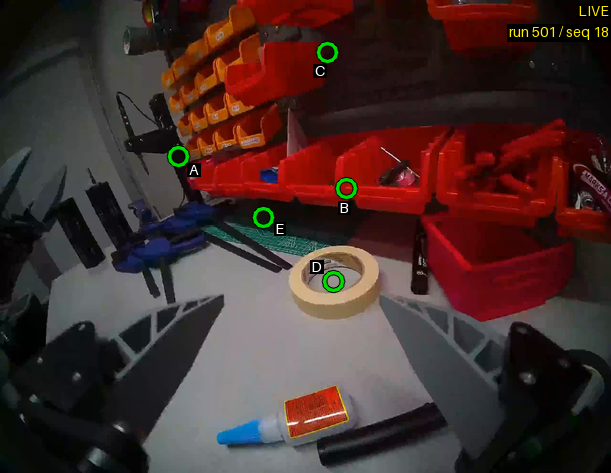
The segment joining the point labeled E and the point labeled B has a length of 33.4 cm.
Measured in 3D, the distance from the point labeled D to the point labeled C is 39.5 cm.
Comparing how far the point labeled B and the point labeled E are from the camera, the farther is the point labeled E.
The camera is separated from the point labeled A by 64.3 cm.
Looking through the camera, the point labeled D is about 31.5 cm away.
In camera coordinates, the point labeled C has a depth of 37.8 cm.
